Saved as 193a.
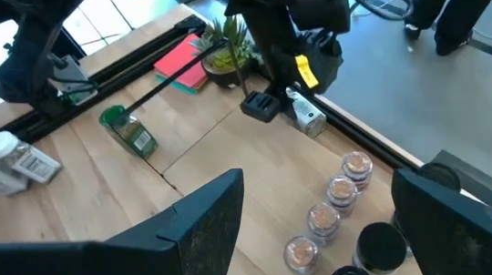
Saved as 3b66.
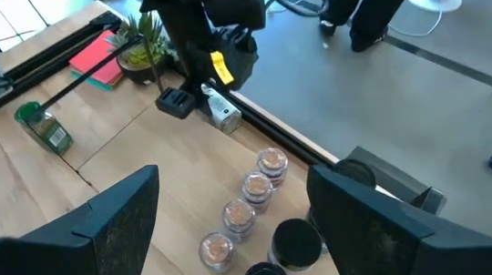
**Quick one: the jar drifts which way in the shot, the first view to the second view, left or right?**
left

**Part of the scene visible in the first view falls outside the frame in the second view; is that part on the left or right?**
left

